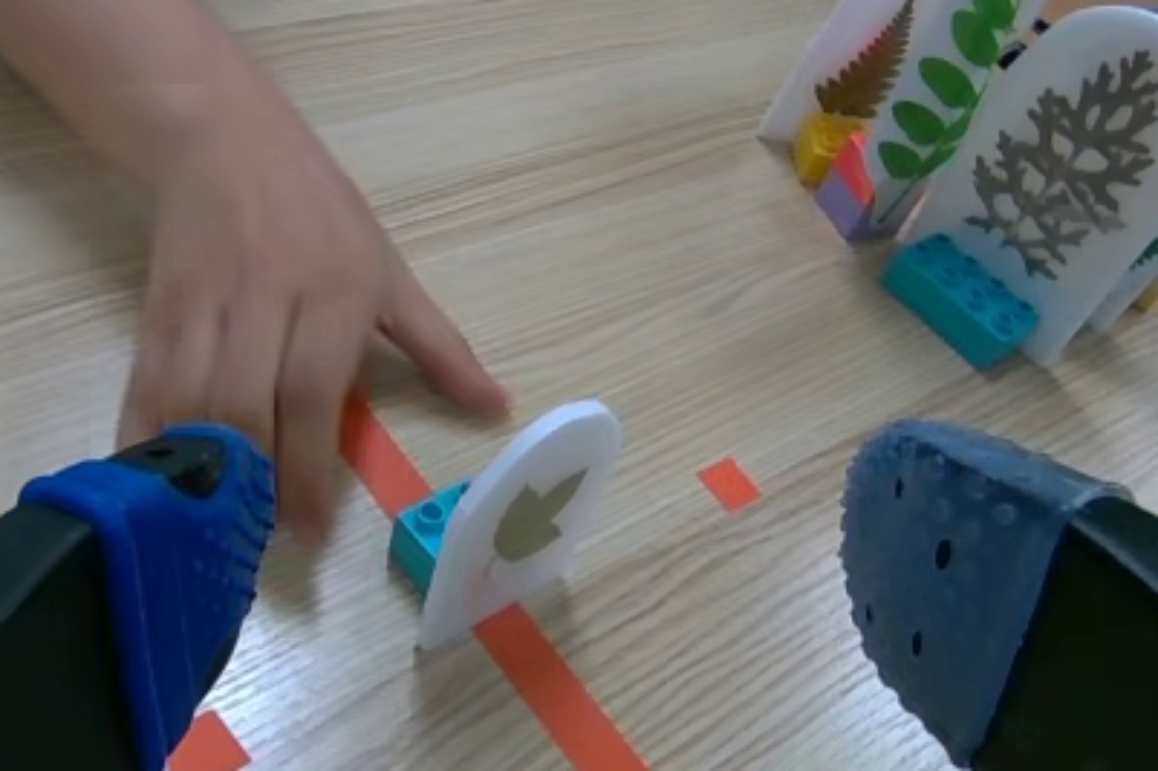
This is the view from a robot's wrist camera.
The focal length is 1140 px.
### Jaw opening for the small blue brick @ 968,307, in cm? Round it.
Around 3 centimetres.

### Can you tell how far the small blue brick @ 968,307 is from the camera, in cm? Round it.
Around 51 centimetres.

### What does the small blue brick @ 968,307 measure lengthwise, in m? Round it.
Around 0.07 metres.

